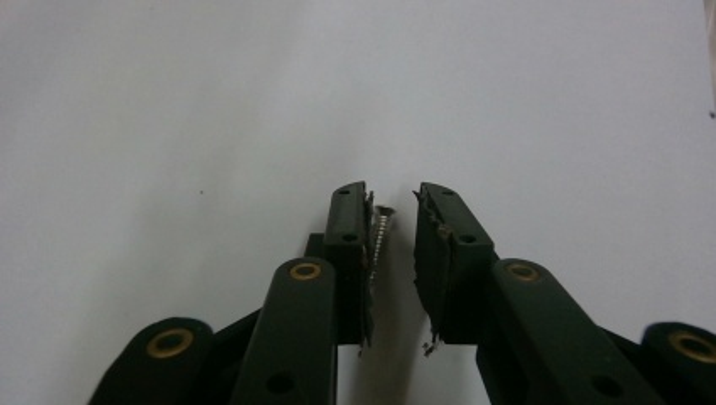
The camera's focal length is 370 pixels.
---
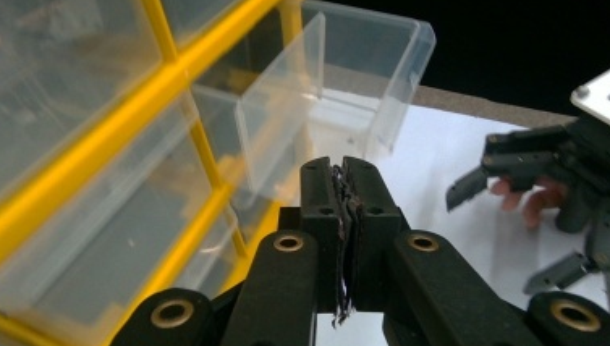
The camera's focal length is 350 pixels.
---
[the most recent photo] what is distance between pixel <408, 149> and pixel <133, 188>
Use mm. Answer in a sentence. I'd say 332 mm.
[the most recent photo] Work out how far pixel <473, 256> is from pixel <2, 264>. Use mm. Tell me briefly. Best guess: 339 mm.
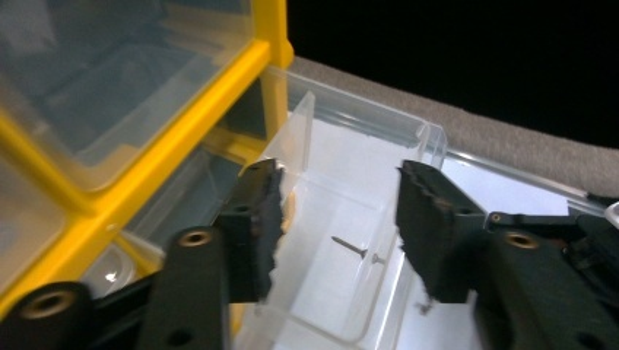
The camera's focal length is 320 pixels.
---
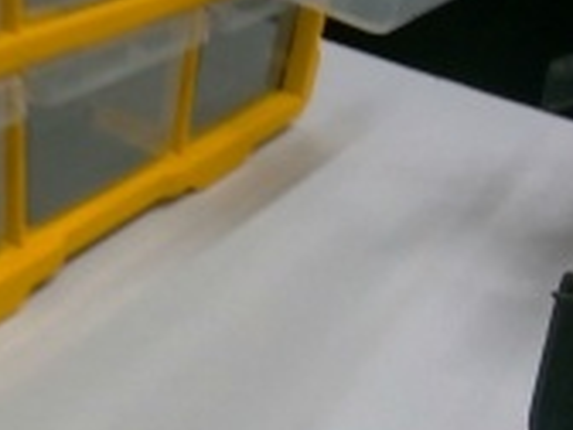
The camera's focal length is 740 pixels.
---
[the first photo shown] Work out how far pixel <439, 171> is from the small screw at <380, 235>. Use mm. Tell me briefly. Somewhere around 34 mm.
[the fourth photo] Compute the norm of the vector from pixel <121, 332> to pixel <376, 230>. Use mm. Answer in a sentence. That's roughly 172 mm.
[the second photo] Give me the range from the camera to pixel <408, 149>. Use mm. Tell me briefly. Maybe 423 mm.
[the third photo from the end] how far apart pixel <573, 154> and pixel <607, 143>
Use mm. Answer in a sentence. The distance is about 22 mm.
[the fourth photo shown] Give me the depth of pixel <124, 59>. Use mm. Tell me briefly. Close to 314 mm.
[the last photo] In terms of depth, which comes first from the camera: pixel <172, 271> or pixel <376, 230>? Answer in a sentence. Pretty sure it's pixel <172, 271>.
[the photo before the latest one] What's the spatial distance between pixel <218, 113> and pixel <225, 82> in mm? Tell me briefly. Looks like 16 mm.
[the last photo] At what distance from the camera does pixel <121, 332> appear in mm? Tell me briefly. Estimated at 317 mm.
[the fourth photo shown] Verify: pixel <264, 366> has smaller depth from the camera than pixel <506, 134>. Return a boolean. True
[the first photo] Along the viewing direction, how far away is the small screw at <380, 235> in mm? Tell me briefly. 106 mm from the camera.
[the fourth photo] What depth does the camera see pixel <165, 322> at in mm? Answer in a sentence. I'd say 330 mm.
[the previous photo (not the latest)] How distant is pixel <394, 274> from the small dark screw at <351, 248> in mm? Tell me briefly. 50 mm or so.
